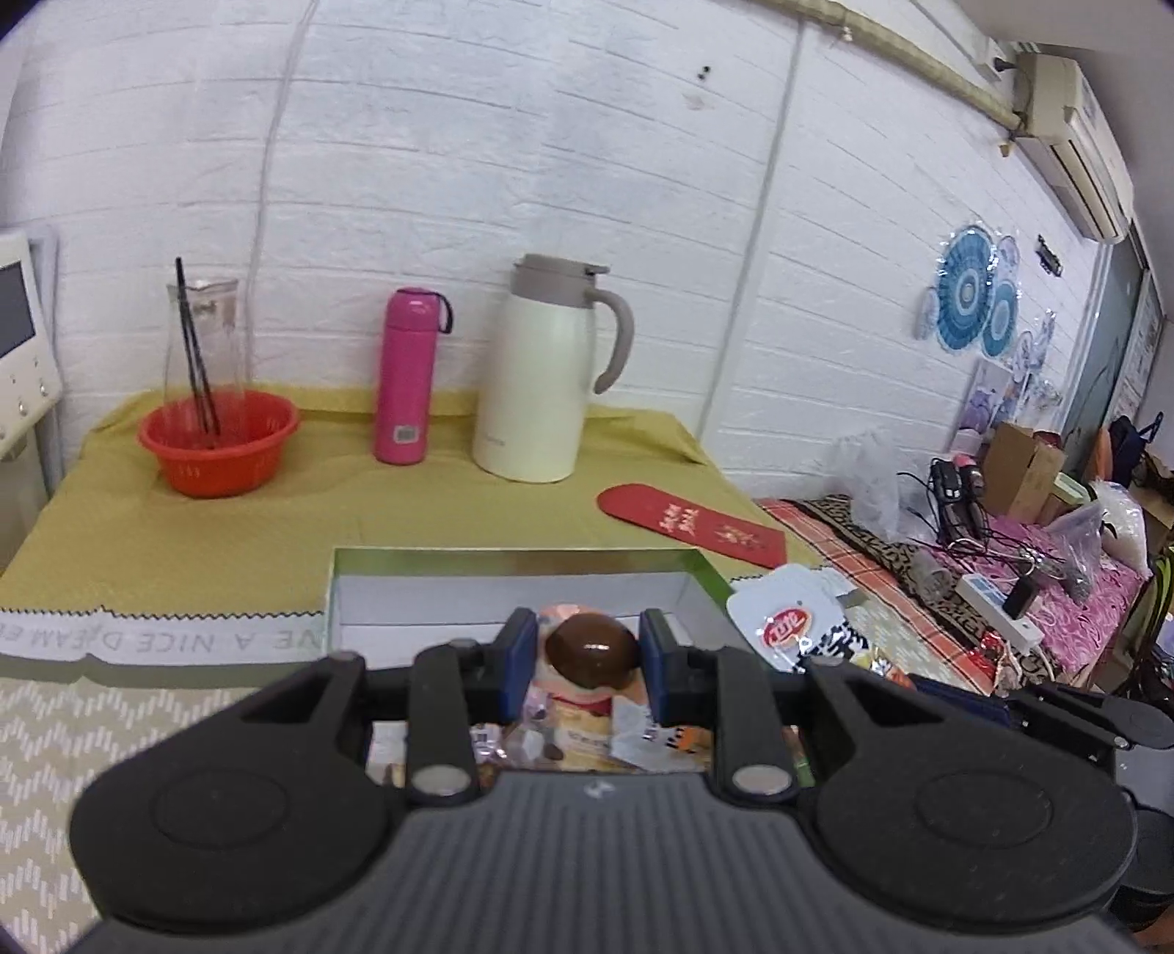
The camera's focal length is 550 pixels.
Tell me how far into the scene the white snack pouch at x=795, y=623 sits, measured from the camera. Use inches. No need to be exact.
around 9 inches
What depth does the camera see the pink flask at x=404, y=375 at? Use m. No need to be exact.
around 0.57 meters
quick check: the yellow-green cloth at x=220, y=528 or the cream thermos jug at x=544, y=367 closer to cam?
the yellow-green cloth
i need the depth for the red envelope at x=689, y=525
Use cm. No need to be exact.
around 63 centimeters
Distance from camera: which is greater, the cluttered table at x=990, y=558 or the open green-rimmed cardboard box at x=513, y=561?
the cluttered table
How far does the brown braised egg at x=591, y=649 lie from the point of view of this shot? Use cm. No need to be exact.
around 14 centimeters
